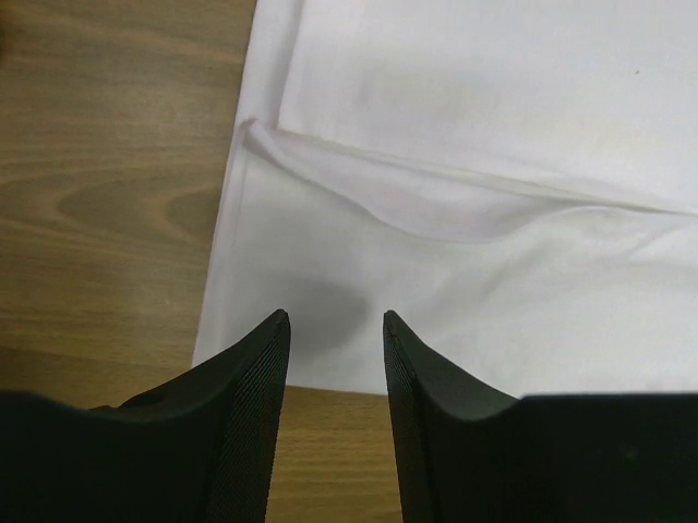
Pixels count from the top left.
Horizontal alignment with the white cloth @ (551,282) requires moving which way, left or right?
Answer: Right
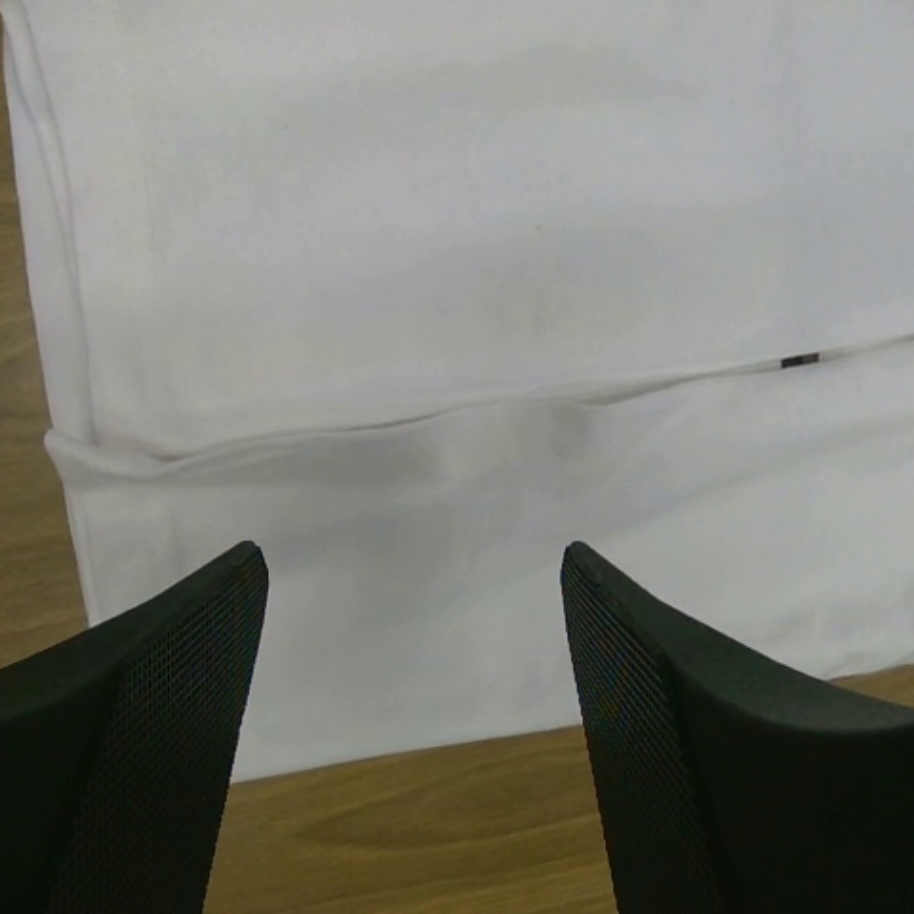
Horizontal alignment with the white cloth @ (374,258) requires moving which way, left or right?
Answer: Left
